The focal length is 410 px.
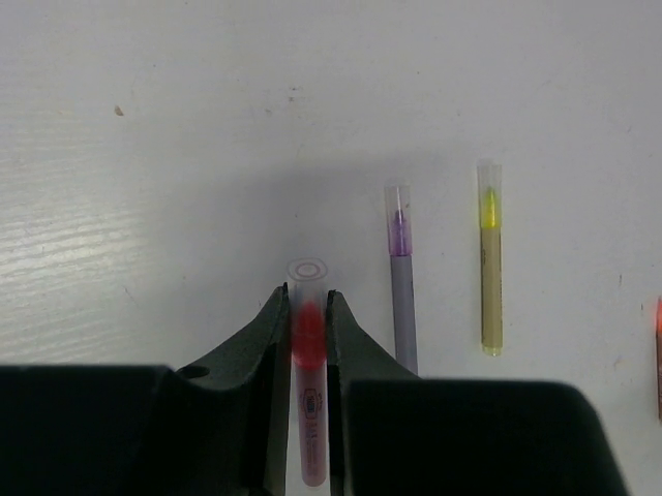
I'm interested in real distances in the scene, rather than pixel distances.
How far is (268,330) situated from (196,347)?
0.108 m

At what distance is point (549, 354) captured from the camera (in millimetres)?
280

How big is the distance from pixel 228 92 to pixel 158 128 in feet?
0.122

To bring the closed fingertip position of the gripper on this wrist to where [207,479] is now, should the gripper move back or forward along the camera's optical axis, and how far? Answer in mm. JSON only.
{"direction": "back", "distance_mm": 98}

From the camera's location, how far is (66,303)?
0.174 m

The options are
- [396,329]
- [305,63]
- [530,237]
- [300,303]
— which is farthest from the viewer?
[530,237]

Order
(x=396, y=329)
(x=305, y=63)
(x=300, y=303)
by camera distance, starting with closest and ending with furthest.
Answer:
(x=300, y=303) → (x=305, y=63) → (x=396, y=329)

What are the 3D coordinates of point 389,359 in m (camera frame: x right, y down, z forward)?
(0.013, 0.023, 0.087)

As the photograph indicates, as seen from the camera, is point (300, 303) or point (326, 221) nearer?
point (300, 303)

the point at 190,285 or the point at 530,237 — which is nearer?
the point at 190,285

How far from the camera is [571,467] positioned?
31mm

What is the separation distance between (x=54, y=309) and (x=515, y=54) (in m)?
0.294

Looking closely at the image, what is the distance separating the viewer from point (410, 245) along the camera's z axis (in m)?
0.234

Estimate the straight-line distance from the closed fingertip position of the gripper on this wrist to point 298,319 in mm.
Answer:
11

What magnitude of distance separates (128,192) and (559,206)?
266mm

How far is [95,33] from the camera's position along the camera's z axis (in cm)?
17.3

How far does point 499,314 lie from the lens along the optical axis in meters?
0.258

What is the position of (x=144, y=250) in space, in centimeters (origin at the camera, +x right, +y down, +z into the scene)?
(-8.5, 0.0, 18.4)

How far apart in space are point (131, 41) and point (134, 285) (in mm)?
109

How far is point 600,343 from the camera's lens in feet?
0.977

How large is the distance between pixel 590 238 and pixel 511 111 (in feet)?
0.367

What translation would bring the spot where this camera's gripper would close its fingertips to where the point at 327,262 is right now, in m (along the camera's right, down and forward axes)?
(0.005, -0.011, 0.068)

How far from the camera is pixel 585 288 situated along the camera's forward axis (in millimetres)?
289

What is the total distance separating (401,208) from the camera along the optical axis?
0.760 ft

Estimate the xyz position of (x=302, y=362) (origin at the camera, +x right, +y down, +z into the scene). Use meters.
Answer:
(-0.009, 0.038, 0.139)

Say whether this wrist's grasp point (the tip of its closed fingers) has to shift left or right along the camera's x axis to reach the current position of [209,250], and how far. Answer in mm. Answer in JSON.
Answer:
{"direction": "left", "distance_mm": 52}
